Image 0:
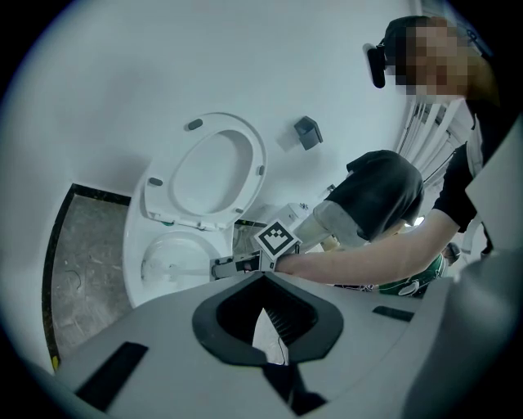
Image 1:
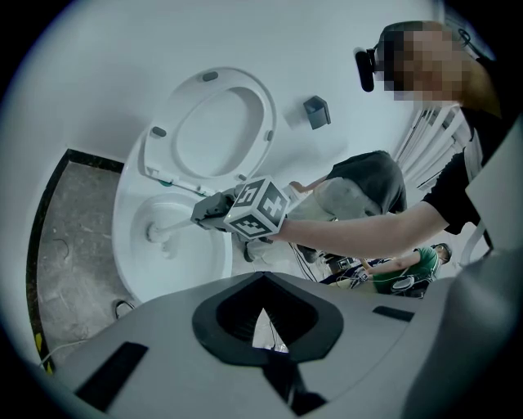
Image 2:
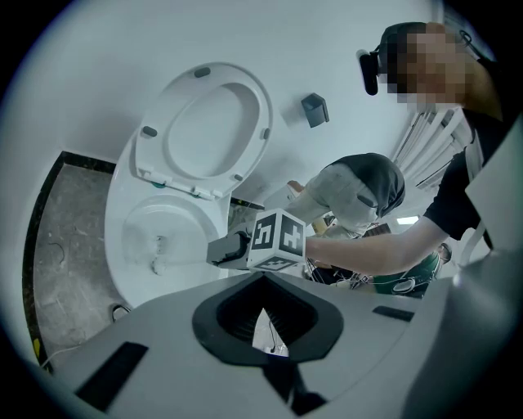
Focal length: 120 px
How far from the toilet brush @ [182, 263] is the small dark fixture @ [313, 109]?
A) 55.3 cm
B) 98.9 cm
B
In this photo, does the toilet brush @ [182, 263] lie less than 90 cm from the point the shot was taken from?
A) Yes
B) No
A
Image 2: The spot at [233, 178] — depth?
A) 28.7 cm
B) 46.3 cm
B
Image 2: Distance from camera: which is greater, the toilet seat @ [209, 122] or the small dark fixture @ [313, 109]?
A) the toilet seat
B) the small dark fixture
B
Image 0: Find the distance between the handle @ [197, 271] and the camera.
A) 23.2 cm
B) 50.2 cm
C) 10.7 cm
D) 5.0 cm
B
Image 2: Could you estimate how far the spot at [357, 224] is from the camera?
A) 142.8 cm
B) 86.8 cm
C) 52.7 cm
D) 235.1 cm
C
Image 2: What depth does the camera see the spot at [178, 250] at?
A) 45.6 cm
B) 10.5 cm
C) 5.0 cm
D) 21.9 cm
A
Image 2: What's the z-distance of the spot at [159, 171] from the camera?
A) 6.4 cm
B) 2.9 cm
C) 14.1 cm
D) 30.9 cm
D
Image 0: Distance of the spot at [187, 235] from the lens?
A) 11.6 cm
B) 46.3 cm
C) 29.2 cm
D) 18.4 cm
B
